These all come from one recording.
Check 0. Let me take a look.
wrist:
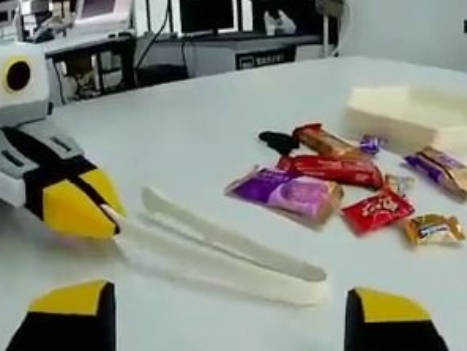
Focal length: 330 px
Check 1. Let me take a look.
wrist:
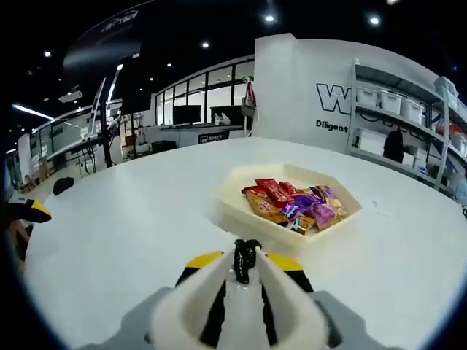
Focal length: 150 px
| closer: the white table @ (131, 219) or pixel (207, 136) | the white table @ (131, 219) |
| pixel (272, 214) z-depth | 17.9 cm |
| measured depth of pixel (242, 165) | 41.2 cm |
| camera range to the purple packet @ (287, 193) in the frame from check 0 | 23.4 cm |
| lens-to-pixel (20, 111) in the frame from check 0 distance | 21.5 cm |
